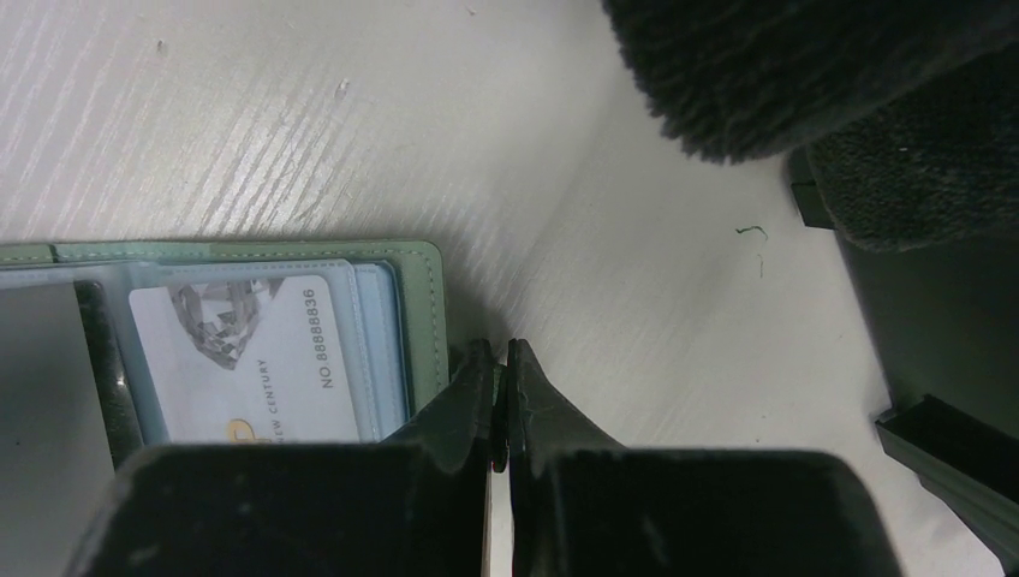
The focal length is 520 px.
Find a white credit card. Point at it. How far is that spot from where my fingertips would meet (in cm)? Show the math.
Where the fingertips would meet: at (501, 349), depth ~ 15.0 cm
White credit card: at (238, 335), depth ~ 12.8 cm
Ahead = object depth - fingertip depth = 12.8 - 15.0 = -2.2 cm
Right of the fingertips ~ -6.5 cm
Down from the fingertips ~ -0.5 cm
Straight-line distance = sqrt(ahead**2 + right**2 + down**2) = sqrt((-2.2)**2 + (-6.5)**2 + (-0.5)**2) = 6.9 cm
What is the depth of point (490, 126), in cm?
14.1
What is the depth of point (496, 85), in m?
0.139
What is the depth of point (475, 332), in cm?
15.3
